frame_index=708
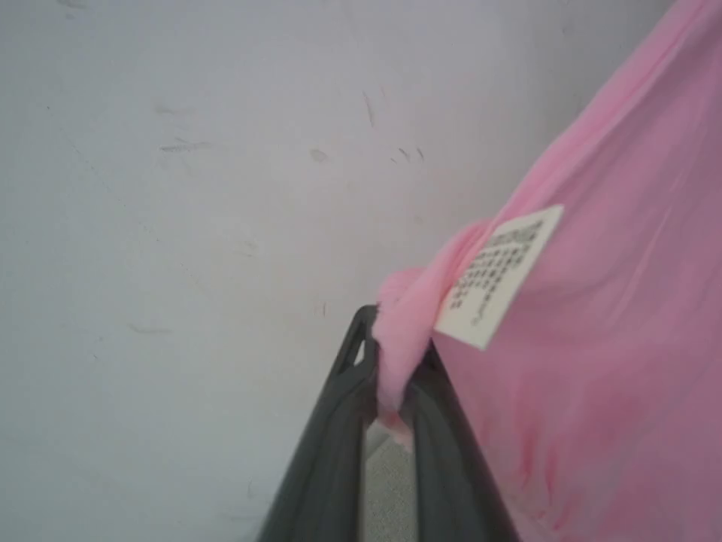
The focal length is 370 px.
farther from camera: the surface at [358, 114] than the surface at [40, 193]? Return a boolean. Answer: true
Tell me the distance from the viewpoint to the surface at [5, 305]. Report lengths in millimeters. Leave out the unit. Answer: 261
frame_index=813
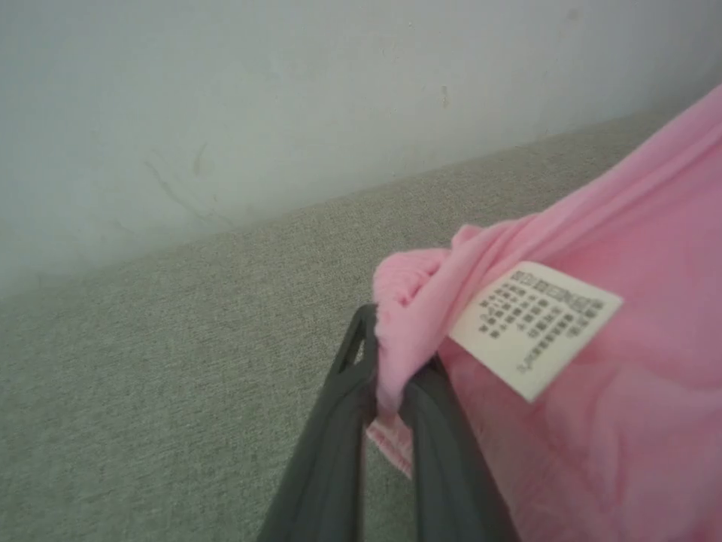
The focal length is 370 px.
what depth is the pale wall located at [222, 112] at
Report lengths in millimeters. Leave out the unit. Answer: 311
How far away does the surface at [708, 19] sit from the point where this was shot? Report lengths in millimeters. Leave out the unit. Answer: 311
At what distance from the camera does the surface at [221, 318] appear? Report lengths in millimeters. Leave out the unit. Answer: 196
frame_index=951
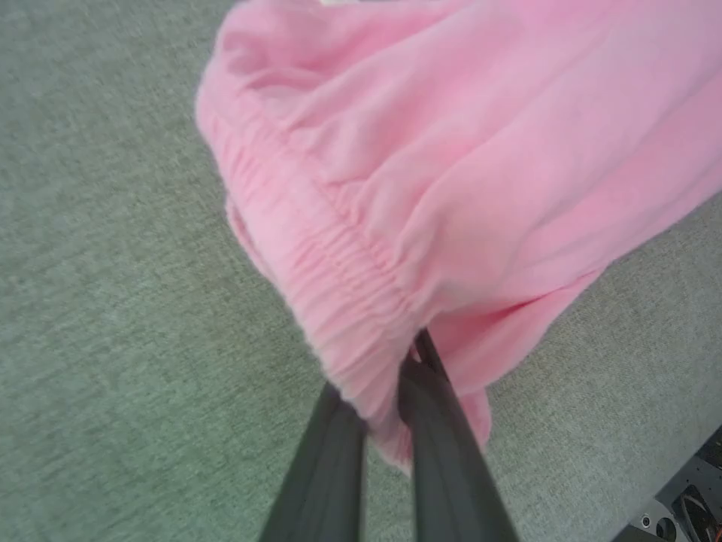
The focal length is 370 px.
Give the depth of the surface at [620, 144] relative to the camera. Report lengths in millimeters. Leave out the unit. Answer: 124
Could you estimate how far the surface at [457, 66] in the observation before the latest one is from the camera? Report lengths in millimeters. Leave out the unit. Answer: 313
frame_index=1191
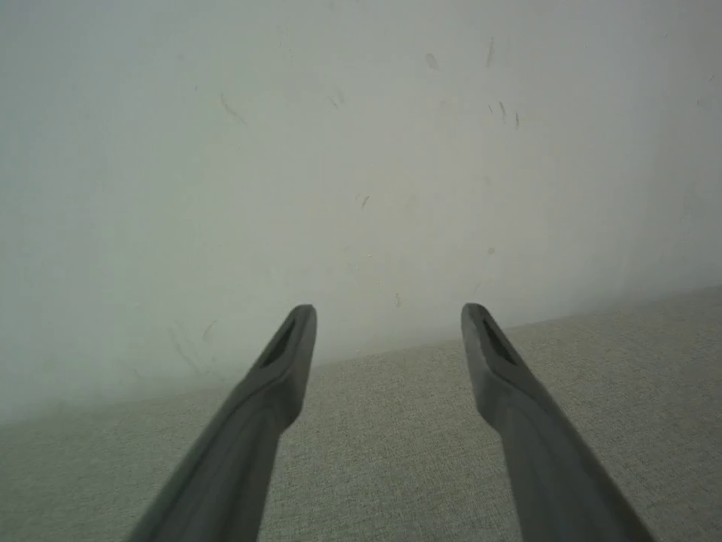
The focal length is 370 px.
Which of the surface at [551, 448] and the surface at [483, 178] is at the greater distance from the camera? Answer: surface at [483, 178]
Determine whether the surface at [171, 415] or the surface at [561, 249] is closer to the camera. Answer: surface at [171, 415]
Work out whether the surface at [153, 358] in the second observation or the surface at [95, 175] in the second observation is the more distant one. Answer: surface at [95, 175] in the second observation
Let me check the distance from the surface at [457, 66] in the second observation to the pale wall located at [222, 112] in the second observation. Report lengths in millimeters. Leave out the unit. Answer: 204
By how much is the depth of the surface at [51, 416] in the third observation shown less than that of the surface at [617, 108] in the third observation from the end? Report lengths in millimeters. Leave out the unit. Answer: 260
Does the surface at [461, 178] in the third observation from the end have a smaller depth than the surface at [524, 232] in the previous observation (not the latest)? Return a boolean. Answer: false
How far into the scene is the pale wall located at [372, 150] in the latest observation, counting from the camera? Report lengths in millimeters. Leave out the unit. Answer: 391
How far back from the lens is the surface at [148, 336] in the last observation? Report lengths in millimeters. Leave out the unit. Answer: 449
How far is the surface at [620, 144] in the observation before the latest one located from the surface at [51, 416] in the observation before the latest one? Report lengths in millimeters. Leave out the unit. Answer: 203
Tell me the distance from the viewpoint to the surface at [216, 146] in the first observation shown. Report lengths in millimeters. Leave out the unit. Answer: 274
